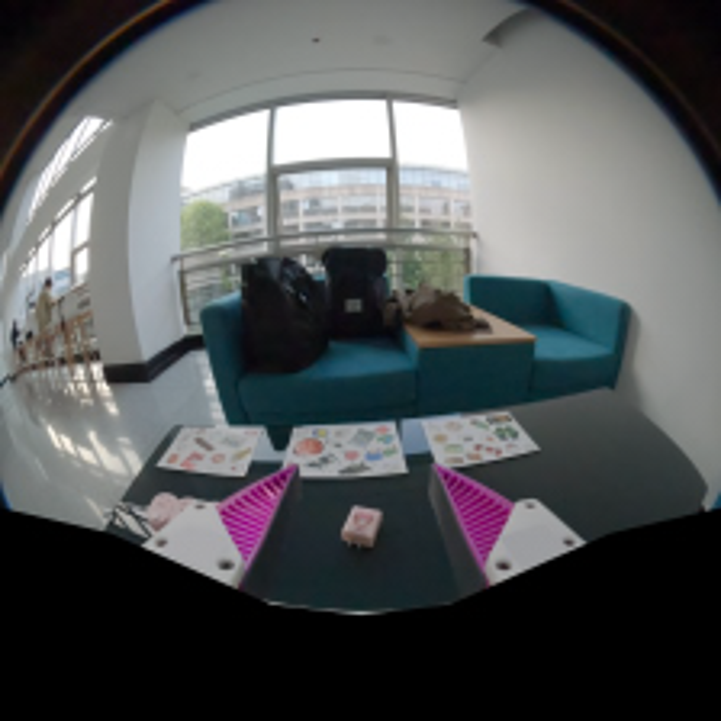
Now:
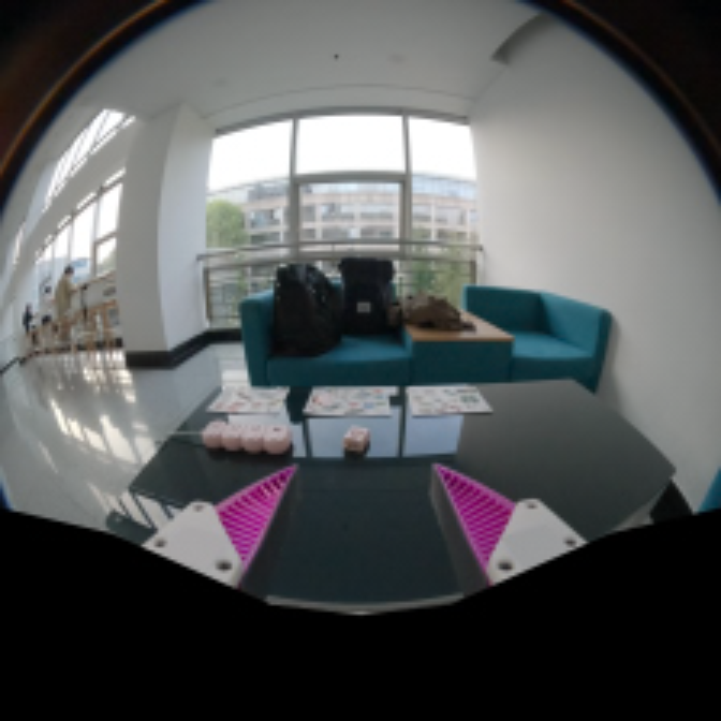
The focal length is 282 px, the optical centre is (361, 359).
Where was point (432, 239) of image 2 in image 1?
[420, 228]
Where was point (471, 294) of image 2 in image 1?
[474, 285]
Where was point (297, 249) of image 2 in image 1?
[278, 243]
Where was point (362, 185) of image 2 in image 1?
[344, 174]
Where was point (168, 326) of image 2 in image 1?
[143, 335]
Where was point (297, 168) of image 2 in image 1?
[275, 159]
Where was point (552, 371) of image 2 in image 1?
[574, 373]
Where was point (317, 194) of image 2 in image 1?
[298, 190]
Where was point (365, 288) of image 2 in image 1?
[354, 282]
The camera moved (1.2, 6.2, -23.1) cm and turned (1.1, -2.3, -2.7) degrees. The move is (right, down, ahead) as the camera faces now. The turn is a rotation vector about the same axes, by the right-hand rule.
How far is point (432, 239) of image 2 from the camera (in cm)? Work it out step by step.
Same point in image 1: (420, 228)
Lens distortion: too large to triangulate
Depth by eye ≈ 289.7 cm
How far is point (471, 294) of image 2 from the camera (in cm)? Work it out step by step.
Same point in image 1: (474, 285)
Lens distortion: too large to triangulate
Depth by eye ≈ 166.8 cm
